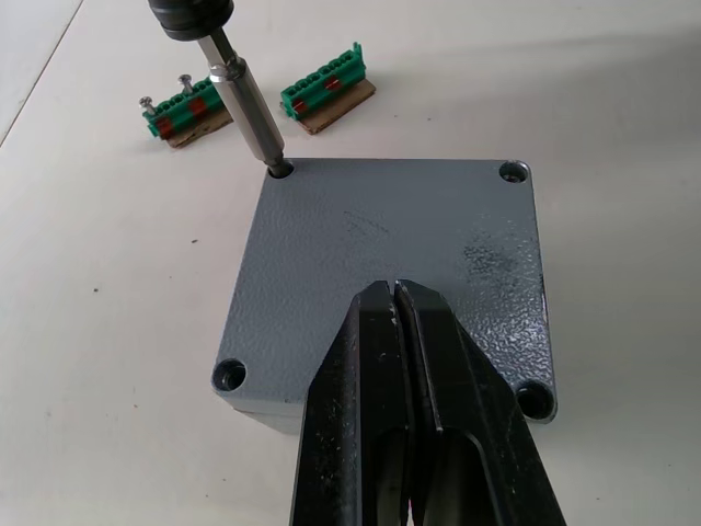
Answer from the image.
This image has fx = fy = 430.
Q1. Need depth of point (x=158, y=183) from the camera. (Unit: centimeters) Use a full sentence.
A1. Looking through the camera, point (x=158, y=183) is about 21.3 centimeters away.

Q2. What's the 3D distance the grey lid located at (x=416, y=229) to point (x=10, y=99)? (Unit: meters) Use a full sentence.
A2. As the crow flies, the grey lid located at (x=416, y=229) to point (x=10, y=99) is 0.284 meters.

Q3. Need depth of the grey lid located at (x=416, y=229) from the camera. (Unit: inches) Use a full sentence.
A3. The grey lid located at (x=416, y=229) is at a depth of 4.5 inches.

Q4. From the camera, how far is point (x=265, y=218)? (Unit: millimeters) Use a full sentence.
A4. In camera coordinates, point (x=265, y=218) has a depth of 122 millimeters.

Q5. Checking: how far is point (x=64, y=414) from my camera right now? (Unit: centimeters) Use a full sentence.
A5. Point (x=64, y=414) appears at a camera distance of 16.2 centimeters.

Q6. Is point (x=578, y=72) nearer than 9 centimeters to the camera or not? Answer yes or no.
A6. no

